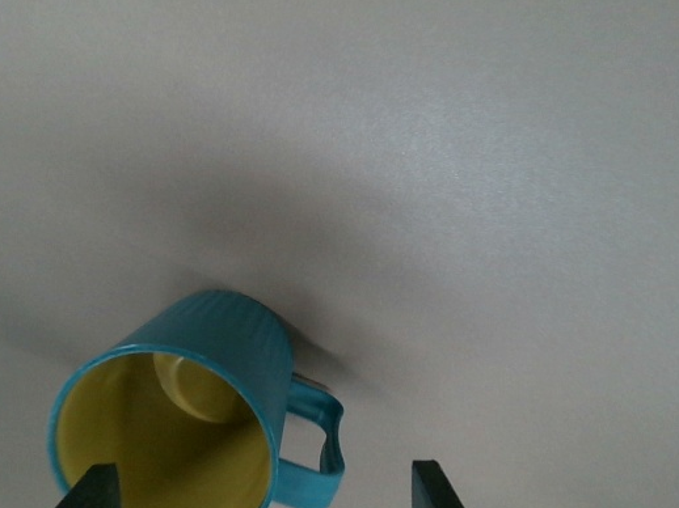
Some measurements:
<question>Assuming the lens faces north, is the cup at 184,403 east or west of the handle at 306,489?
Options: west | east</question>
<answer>west</answer>
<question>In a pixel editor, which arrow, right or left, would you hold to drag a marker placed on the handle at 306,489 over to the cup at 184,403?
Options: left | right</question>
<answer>left</answer>
